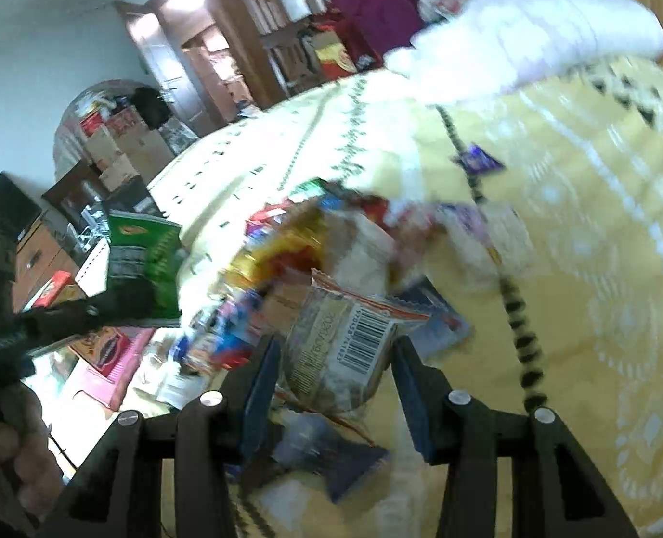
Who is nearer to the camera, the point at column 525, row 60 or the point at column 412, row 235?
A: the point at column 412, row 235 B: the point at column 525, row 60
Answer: A
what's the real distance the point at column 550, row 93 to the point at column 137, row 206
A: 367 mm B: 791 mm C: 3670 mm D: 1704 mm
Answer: B
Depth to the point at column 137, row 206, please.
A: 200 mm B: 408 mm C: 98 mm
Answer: B
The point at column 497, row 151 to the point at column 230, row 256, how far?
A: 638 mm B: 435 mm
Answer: B
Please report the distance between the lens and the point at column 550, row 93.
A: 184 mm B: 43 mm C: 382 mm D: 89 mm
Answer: C
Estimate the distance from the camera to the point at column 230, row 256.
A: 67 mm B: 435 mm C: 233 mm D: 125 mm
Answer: B
